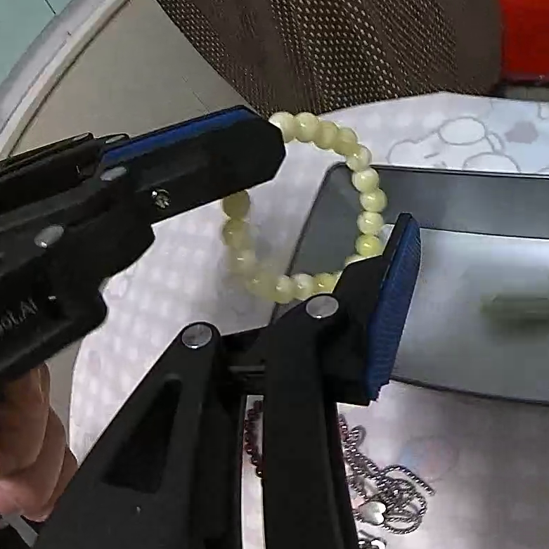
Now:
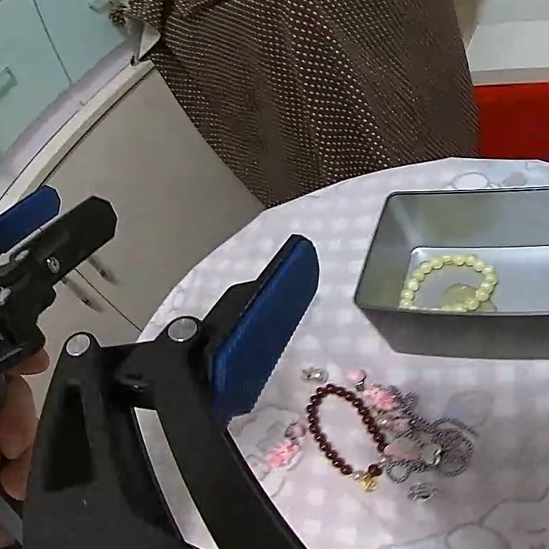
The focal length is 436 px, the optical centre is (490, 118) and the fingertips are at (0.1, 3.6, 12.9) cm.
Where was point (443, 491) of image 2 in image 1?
[388, 548]
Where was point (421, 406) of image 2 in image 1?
[369, 446]
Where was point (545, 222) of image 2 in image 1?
out of view
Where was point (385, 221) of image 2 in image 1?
[327, 197]
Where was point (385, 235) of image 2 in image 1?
[329, 215]
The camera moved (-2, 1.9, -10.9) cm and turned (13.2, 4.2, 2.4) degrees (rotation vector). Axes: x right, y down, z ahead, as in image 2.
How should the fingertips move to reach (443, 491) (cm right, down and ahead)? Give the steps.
Same point in image 1: (388, 548)
Lens distortion: too large to triangulate
Estimated depth ≈ 18.3 cm
Right of the camera ≈ -2.8 cm
Down from the camera ≈ 21.8 cm
Offset = (right, down, depth) - fingertips = (-2.8, 21.8, 18.3) - (0.1, 3.6, 12.9) = (-2.9, 18.2, 5.4) cm
If I closed now, would that point be between the fingertips? no
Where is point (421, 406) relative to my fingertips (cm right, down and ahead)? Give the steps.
Same point in image 1: (369, 446)
Lens distortion: too large to triangulate
Estimated depth ≈ 23.2 cm
Right of the camera ≈ -4.5 cm
Down from the camera ≈ 18.5 cm
Offset = (right, down, depth) - fingertips = (-4.5, 18.5, 23.2) - (0.1, 3.6, 12.9) = (-4.6, 14.9, 10.3) cm
If I closed now, would that point be between the fingertips? no
